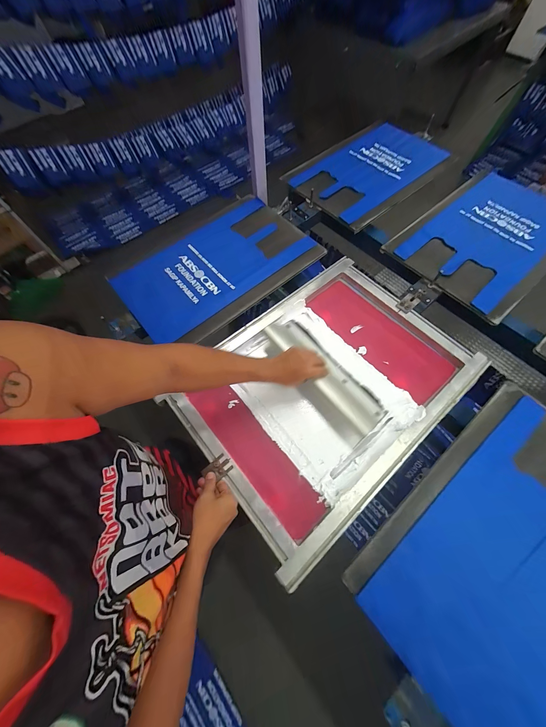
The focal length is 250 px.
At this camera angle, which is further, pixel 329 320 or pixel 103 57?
pixel 103 57

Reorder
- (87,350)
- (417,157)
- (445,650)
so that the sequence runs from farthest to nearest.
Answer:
(417,157)
(445,650)
(87,350)

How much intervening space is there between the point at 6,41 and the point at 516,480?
2.882 m

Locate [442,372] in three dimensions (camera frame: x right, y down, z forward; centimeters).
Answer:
(43.3, 2.3, 63.6)

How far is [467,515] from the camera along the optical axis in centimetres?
69.9

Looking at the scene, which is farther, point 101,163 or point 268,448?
point 101,163

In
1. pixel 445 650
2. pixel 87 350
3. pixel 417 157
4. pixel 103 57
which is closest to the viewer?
pixel 87 350

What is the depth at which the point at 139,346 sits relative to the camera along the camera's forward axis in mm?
354

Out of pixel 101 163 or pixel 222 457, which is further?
pixel 101 163

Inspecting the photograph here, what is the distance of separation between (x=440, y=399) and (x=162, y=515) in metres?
0.602

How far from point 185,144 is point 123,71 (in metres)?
0.524

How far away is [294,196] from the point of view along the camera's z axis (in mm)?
1051

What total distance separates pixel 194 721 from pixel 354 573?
115.1cm

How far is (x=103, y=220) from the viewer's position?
2.125 metres

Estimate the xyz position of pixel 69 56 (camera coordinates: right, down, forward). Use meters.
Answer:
(-1.187, -1.791, 1.455)

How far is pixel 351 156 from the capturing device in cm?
103.4

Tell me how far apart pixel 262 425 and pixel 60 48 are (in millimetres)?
2406

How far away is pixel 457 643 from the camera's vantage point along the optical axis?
0.480 meters

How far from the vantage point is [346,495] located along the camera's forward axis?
497 millimetres

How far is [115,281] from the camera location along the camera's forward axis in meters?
0.778

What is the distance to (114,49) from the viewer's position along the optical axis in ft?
5.162

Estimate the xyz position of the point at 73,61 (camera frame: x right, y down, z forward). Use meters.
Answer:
(-1.164, -1.767, 1.456)

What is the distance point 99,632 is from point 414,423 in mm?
579
